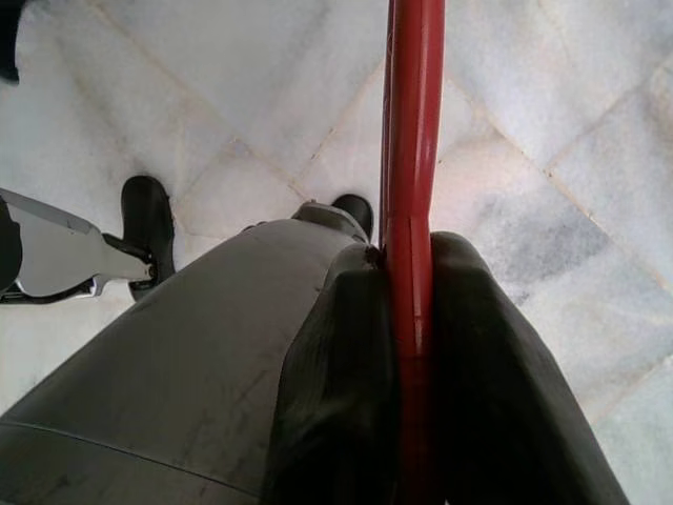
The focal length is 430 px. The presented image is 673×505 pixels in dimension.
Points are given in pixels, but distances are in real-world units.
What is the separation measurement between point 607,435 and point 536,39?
23.25 inches

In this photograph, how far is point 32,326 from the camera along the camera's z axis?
2.149ft

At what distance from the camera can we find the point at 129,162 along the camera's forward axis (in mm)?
608

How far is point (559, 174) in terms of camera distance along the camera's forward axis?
58.8 centimetres

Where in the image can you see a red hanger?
(411, 126)

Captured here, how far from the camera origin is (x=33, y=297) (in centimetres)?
36.1

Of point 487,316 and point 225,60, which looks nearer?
point 487,316

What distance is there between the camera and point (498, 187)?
592mm

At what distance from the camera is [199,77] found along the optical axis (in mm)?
583

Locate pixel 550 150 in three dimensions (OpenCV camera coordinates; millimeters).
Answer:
(293, -135, 583)

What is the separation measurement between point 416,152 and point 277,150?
1.787 feet

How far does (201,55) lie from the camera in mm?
578

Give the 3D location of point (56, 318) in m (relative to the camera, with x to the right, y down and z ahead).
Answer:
(-0.439, 0.108, 0.652)

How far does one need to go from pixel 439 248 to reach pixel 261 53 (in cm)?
57.6

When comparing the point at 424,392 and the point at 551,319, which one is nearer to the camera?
the point at 424,392

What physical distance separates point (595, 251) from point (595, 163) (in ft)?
0.410

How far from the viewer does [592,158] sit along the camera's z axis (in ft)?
1.916
